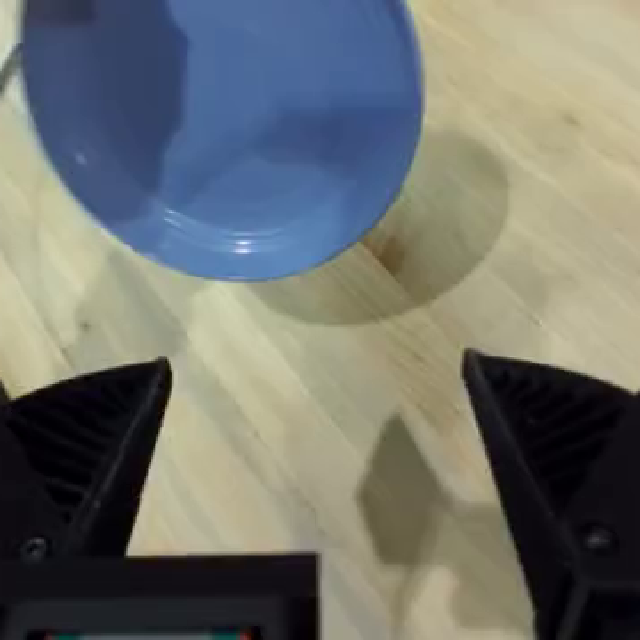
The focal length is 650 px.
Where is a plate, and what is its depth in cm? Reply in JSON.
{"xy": [226, 109], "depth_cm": 30.1}
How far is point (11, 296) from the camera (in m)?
0.56
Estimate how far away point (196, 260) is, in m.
0.32
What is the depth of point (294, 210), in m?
0.31
